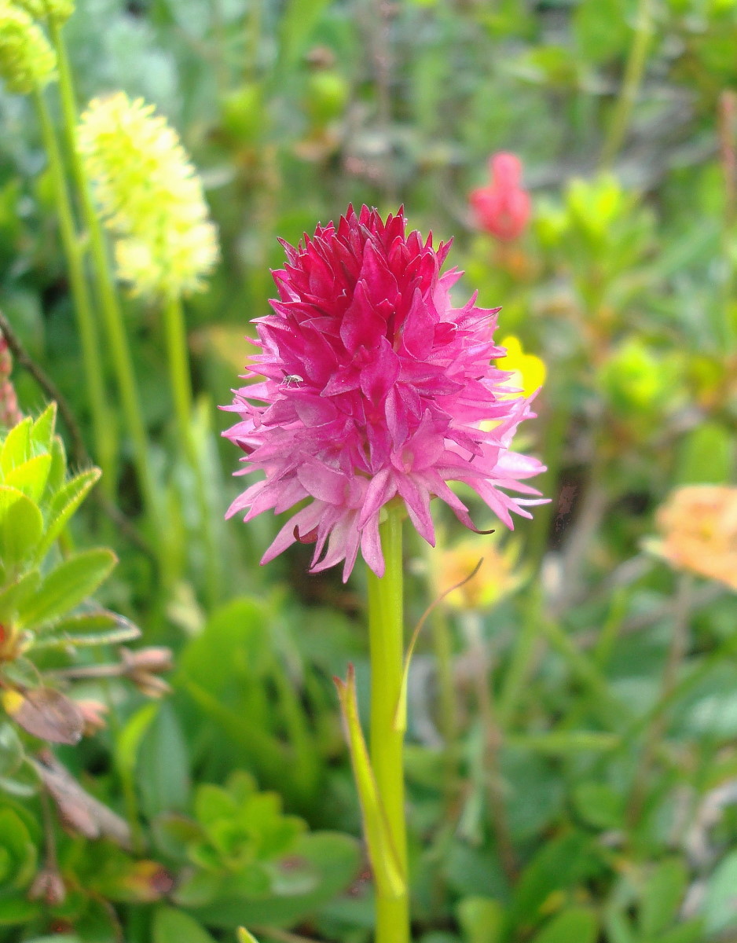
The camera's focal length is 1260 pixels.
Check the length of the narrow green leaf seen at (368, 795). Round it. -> Maybe 2 centimetres.
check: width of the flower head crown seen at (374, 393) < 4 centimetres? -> Yes
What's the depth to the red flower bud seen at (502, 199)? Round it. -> I'd say 18 centimetres.
